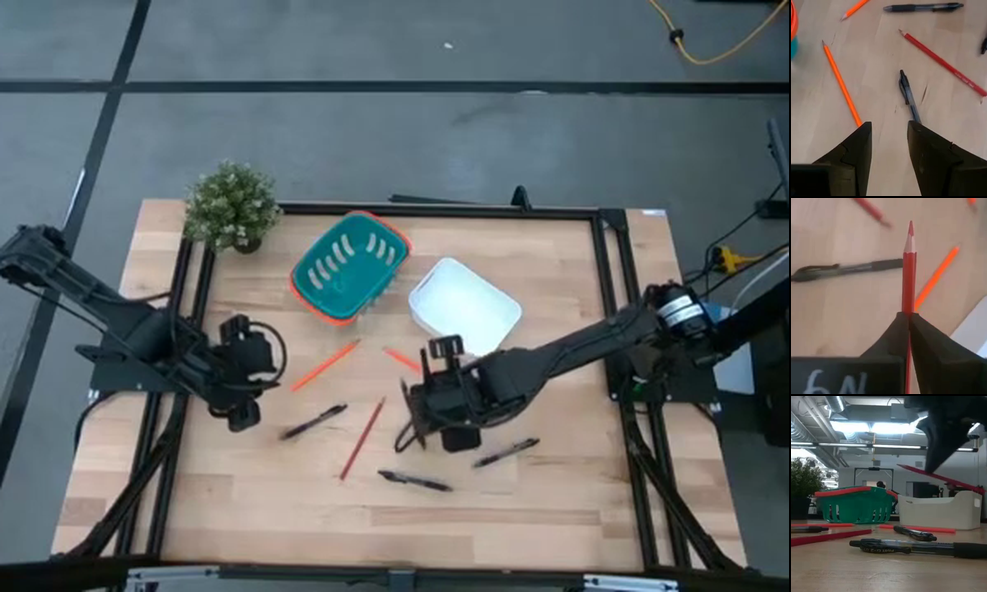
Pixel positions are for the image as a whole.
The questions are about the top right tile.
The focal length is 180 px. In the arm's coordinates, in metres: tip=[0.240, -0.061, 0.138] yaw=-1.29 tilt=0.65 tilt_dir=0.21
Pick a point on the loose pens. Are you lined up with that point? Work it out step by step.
Loose pens: at (909, 97)
Where the gripper would land, going straight down: (871, 143)
Gap right in the picture ≈ 0.056 m
Gap up in the picture ≈ 0.068 m
Picture right, in the arm's axes = (cos(yaw), sin(yaw)) = (cos(-1.29), sin(-1.29)) = (0.277, -0.961)
Picture up, in the arm's axes = (-sin(yaw), cos(yaw)) = (0.961, 0.277)
Move = gap right × picture right + gap up × picture up = 0.056 × (0.277, -0.961) + 0.068 × (0.961, 0.277) = (0.081, -0.035) m
New position = tip + move = (0.240, -0.061) + (0.081, -0.035) = (0.321, -0.096) m
Length of the move = √(0.081² + (-0.035)²) = 0.088 m
Lined up (within 0.02 m)? 0.088 ≥ 0.02, so no
